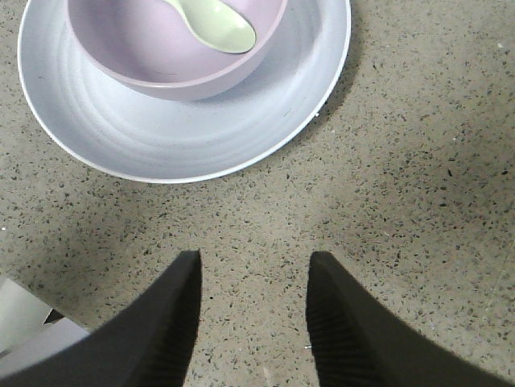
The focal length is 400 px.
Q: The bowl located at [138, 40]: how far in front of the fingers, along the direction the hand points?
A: 195 millimetres
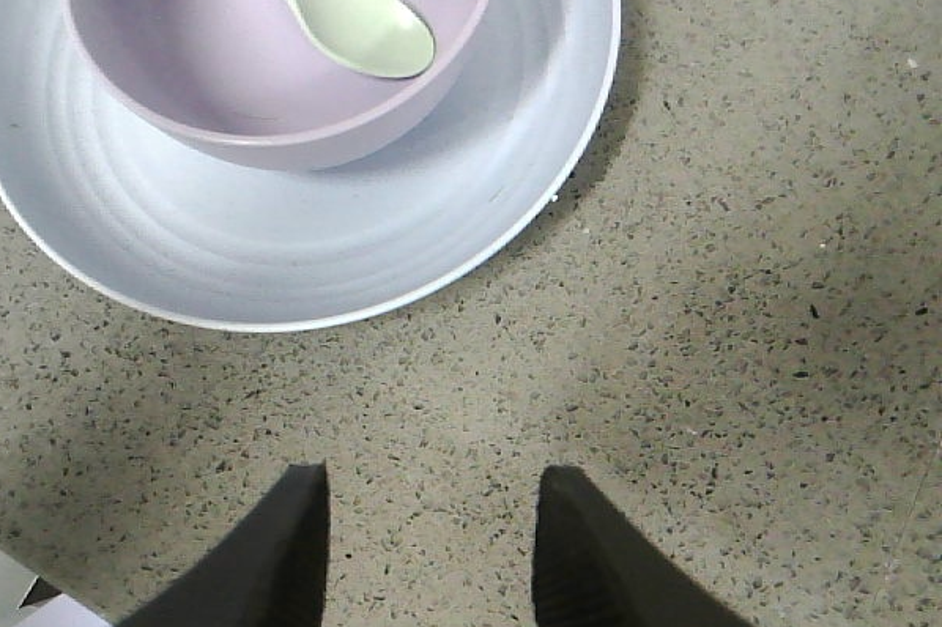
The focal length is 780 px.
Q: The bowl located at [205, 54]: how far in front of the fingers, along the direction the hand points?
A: 196 millimetres
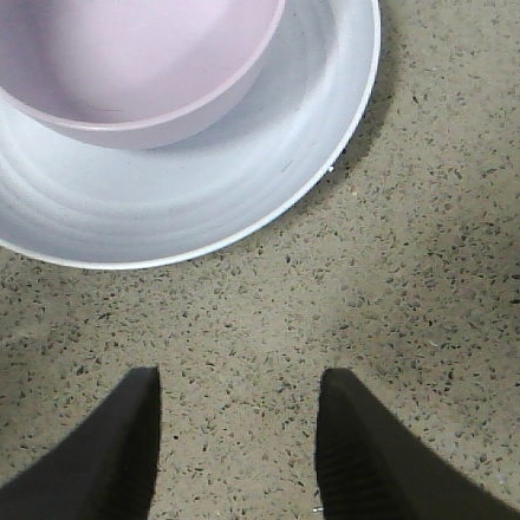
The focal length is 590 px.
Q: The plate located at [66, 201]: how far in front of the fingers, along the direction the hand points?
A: 156 millimetres
